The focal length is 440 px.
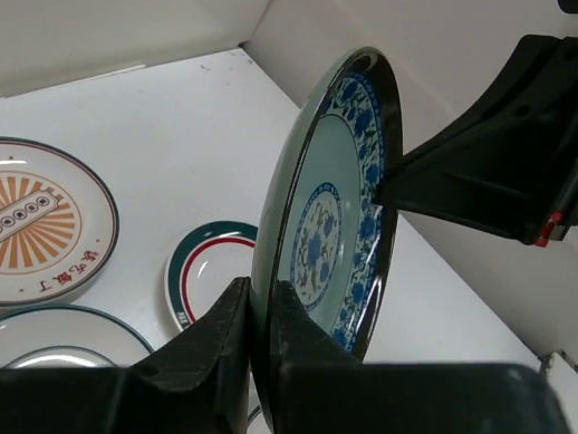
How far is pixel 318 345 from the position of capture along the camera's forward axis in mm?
87

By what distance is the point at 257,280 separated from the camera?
118 mm

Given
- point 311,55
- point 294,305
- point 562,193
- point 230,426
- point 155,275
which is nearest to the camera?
point 230,426

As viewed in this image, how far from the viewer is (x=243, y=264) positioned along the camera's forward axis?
485 mm

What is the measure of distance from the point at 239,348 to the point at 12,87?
50.8cm

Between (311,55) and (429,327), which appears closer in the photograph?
(429,327)

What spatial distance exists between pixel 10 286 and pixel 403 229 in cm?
52.9

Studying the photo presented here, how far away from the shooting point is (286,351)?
83mm

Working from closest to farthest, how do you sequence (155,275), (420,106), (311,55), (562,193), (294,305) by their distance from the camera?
(294,305) → (562,193) → (155,275) → (420,106) → (311,55)

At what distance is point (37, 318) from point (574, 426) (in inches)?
27.10

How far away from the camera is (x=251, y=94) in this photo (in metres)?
0.69

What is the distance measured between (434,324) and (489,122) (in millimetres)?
430

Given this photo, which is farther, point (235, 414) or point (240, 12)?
point (240, 12)

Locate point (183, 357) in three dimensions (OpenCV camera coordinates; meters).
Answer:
(-0.020, 0.026, 0.079)

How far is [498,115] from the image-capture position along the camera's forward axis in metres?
0.23

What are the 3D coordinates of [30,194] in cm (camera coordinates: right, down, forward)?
(-24.8, -2.1, 41.1)

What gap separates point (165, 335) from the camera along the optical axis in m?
0.40

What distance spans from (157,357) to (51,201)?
399mm

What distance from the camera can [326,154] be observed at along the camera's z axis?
0.18 metres

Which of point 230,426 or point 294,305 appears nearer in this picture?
point 230,426

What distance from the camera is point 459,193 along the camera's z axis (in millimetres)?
233

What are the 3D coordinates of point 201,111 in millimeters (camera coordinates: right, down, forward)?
(-121, -146, 607)

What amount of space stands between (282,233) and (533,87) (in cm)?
17.6
